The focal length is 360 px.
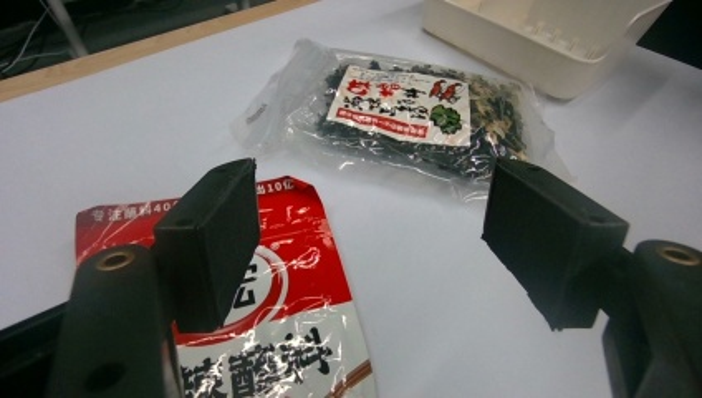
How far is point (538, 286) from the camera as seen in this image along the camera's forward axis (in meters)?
0.09

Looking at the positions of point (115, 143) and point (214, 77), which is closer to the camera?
point (115, 143)

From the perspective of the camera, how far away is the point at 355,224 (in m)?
0.26

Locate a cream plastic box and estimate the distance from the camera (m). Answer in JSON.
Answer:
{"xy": [530, 57], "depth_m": 0.375}

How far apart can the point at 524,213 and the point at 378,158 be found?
0.20 m

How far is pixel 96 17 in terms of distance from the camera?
1.76 m

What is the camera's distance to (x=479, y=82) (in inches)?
14.39

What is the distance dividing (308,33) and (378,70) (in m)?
0.13

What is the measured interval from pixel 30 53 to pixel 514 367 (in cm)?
205.3

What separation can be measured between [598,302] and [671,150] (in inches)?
15.20

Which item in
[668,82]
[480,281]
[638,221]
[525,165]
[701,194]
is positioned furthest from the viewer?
[668,82]

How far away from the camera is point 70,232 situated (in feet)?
0.79

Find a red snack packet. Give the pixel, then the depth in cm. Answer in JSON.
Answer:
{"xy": [274, 330], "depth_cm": 20.4}

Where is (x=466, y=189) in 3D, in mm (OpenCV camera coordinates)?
(90, -7, 281)

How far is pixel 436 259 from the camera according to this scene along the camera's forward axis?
0.25 meters

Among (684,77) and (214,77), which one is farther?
(684,77)

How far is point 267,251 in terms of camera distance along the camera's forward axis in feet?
0.76

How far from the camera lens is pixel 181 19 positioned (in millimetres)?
1825

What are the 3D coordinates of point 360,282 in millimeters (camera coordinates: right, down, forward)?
(6, 54, 235)
